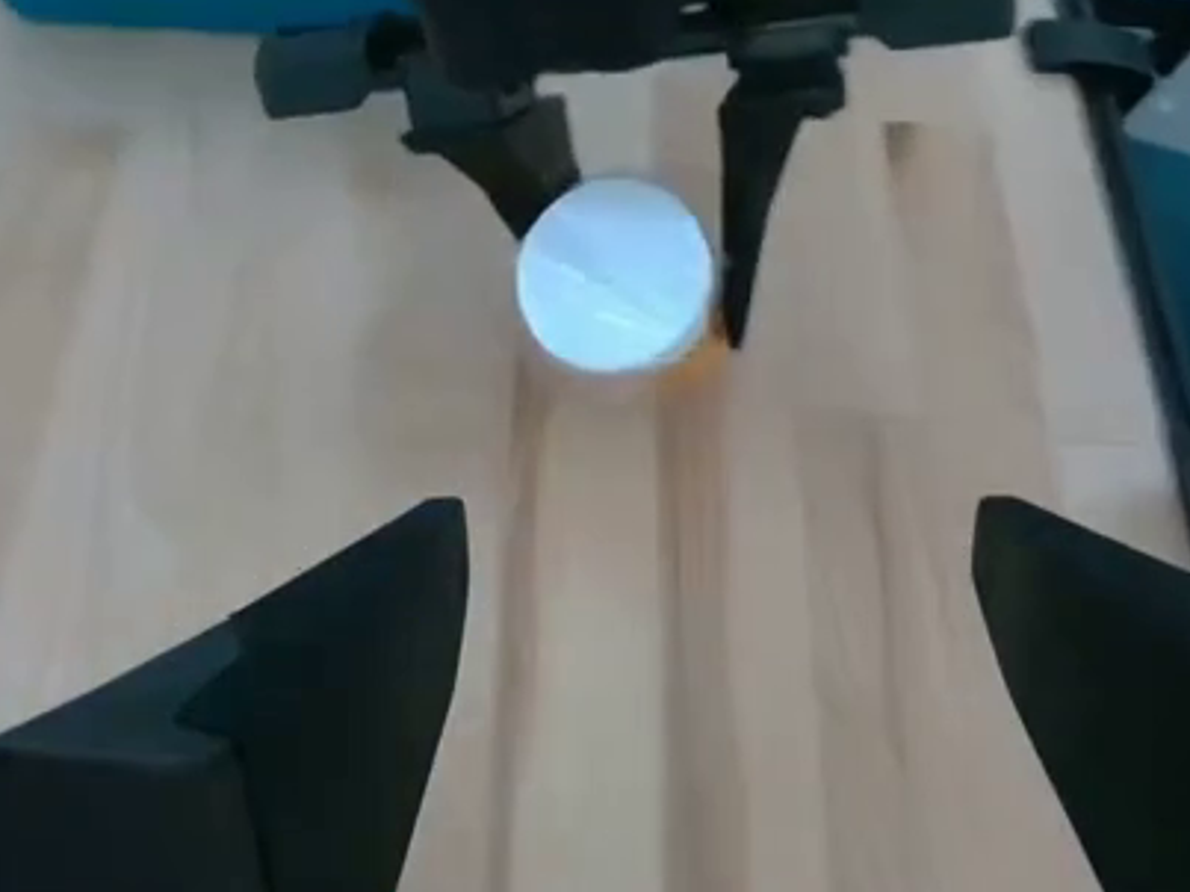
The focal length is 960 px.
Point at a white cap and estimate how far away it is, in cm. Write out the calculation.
Position in the image: (615, 270)
Endpoints: (518, 276), (713, 276)
Size in the image = 713 - 518 = 195 px
Real size: about 4.5 cm
Distance = focal length * real size / size in the image = 960 * 4.5 / 195 = 22.2 cm
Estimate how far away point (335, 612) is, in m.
0.077
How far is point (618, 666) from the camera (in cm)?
27.8
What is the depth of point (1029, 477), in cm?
32.5
